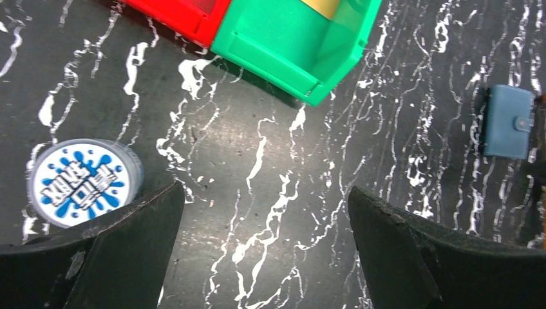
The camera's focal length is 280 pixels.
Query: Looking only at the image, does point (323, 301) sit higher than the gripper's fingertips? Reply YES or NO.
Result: NO.
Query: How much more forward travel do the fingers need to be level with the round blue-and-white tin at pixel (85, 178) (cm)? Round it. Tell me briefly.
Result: Approximately 3 centimeters.
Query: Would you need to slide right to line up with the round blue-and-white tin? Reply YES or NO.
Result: NO
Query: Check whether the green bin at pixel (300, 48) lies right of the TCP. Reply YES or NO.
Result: YES
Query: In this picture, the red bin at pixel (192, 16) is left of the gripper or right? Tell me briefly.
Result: That's left.
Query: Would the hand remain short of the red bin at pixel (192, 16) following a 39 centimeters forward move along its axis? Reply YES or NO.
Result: NO
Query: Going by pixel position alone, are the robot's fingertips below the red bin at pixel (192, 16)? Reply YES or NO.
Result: YES.
